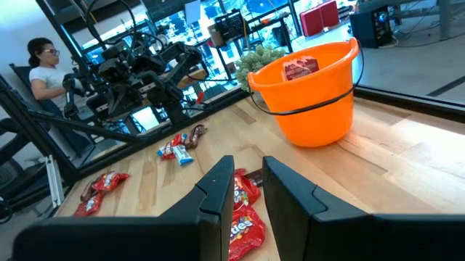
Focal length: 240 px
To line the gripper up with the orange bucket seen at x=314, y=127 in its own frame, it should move 11.3 centimetres to the right and 6.7 centimetres down.
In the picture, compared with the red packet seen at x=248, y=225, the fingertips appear higher.
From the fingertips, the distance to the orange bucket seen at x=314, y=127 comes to 27.0 centimetres.
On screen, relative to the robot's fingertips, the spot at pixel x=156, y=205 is lower.
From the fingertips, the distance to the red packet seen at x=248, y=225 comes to 21.3 centimetres.
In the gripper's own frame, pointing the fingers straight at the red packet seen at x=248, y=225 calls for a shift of 1.0 centimetres to the right and 16.2 centimetres down.
